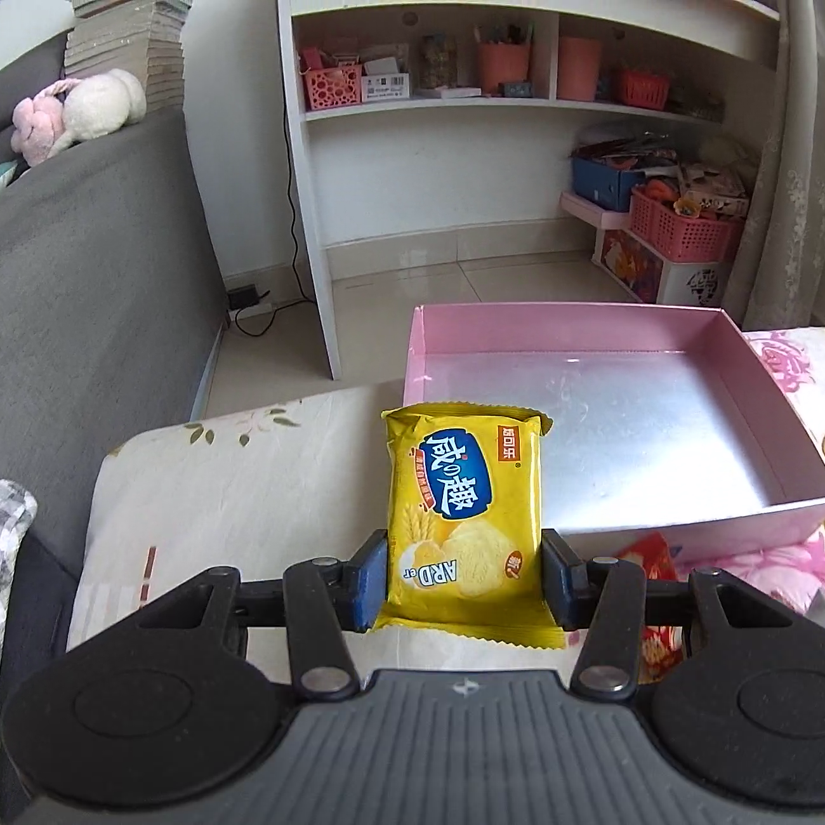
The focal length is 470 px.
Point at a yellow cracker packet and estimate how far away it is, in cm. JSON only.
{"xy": [465, 508], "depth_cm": 14.5}
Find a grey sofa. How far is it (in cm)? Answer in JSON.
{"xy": [75, 286], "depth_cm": 36.1}
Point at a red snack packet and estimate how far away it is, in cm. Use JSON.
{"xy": [649, 553], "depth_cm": 20.6}
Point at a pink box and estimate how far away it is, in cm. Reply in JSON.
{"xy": [800, 435], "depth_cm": 25.1}
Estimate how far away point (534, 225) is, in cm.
117.2
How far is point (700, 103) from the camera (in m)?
0.81
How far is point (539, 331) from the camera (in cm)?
35.7
